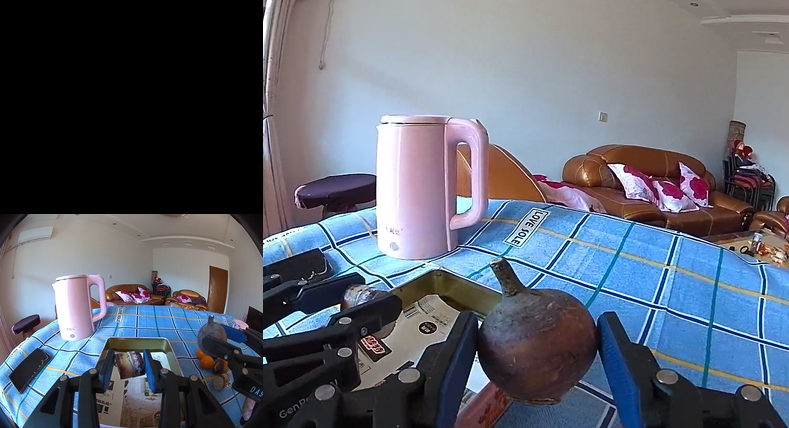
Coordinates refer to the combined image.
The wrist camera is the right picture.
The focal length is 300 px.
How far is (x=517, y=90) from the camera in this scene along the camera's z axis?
2.341 m

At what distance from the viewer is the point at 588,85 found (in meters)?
2.566

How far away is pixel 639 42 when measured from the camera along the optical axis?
2.621 meters

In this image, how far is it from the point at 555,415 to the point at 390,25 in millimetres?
2509

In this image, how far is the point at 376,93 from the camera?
1.915 metres

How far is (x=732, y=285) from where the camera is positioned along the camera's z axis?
1.090 feet

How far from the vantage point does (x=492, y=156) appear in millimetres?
1376

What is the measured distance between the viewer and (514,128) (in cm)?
243.3

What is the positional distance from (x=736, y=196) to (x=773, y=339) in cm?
372.8

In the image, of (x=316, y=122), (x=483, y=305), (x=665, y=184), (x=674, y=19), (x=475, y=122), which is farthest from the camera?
(x=674, y=19)

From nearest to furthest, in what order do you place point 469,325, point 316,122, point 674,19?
point 469,325 → point 316,122 → point 674,19

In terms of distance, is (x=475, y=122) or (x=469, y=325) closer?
(x=469, y=325)

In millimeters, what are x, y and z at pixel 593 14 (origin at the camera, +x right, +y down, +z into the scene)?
(622, -1946, 2359)

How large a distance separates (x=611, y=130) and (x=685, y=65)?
1.498 m

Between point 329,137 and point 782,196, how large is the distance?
499.2 centimetres

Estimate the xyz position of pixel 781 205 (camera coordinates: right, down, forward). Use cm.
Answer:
(308.3, -19.6, 259.8)

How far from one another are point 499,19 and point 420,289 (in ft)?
8.132

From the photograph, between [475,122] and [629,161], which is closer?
[475,122]

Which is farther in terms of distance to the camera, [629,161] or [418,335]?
[629,161]

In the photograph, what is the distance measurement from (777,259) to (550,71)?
226.3cm

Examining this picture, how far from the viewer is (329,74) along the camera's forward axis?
1704 mm

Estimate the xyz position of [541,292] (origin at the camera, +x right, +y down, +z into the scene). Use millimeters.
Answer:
(6, 30, 113)

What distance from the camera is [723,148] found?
3558 millimetres
